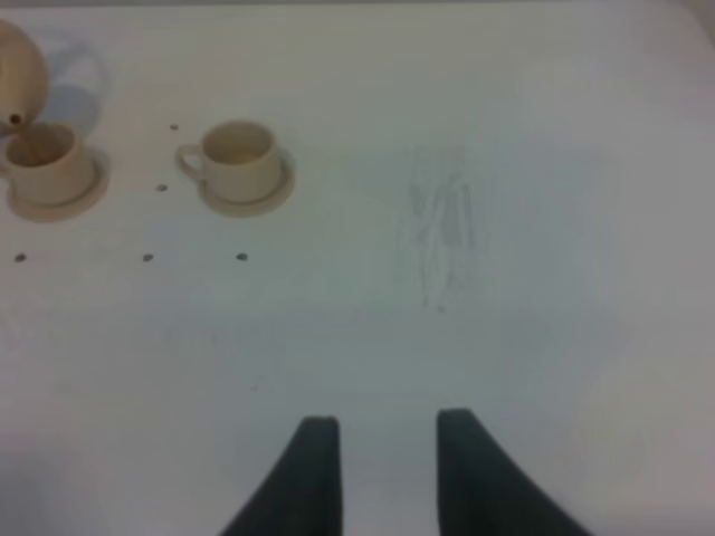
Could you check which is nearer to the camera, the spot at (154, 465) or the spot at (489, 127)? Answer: spot at (154, 465)
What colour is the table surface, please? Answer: White or pale grey.
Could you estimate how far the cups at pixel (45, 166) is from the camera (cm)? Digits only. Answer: 47.3
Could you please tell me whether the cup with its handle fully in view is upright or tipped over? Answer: It is standing upright.
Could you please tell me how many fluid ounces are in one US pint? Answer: There are 16 US fluid ounces in one US pint.
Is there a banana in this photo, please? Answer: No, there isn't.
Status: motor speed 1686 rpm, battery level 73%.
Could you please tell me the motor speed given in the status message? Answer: 1686 rpm.
